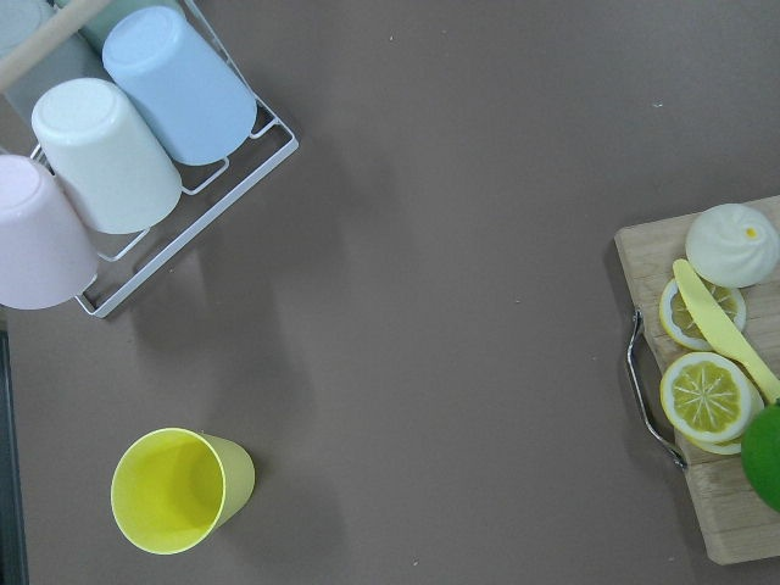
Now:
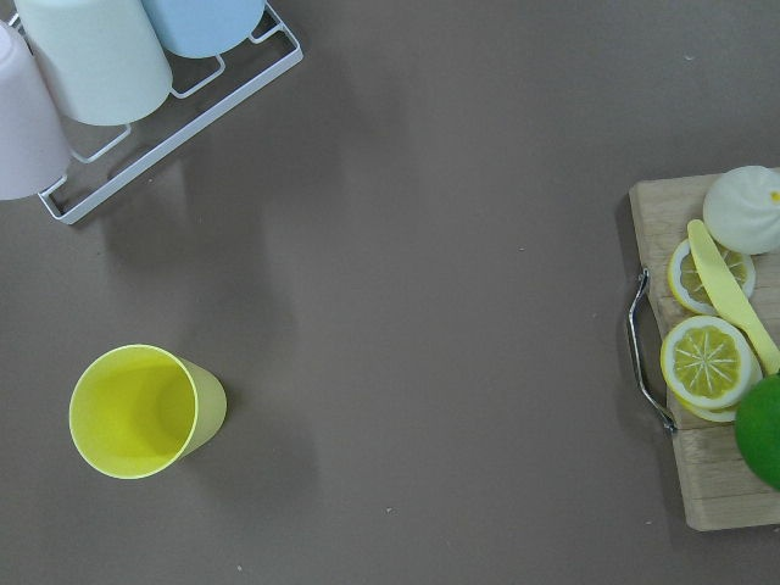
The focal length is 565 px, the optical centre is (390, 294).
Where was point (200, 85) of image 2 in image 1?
[209, 181]
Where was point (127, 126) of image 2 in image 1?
[145, 229]
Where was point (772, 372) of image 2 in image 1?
[772, 402]
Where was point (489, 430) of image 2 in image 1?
[504, 480]
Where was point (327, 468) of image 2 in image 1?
[353, 529]
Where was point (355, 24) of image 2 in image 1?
[344, 110]
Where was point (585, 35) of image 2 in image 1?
[557, 95]
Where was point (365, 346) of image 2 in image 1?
[378, 408]
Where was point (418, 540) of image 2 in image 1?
out of view
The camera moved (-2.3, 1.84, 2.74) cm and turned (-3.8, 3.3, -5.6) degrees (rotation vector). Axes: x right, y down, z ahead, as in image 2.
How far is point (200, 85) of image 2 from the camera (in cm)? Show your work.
Same point in image 1: (209, 181)
Lens distortion: small
With the camera's turn undone = (209, 181) rotated by (3.8, -3.3, 5.6) degrees = (183, 119)
Shift in y = 119 - 85 = 34 px
Pixels from centre = 119 - 294 = -175 px
Depth = (focal length * move down - pixels from centre * move ahead) / shift = (565 * 1.84 - (-175) * 2.74) / 34 = (1039.6 - (-479.5)) / 34 = 1519.1 / 34 = 44.7 cm
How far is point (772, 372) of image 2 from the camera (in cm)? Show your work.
Same point in image 1: (772, 402)
Lens distortion: small
With the camera's turn undone = (772, 402) rotated by (3.8, -3.3, 5.6) degrees = (712, 394)
Shift in x = 712 - 772 = -60 px
Pixels from centre = 712 - 390 = 322 px
Depth = (focal length * move right - pixels from centre * move ahead) / shift = (565 * (-2.3) - 322 * 2.74) / (-60) = (-1299.5 - 882.28) / (-60) = -2181.78 / (-60) = 36.4 cm
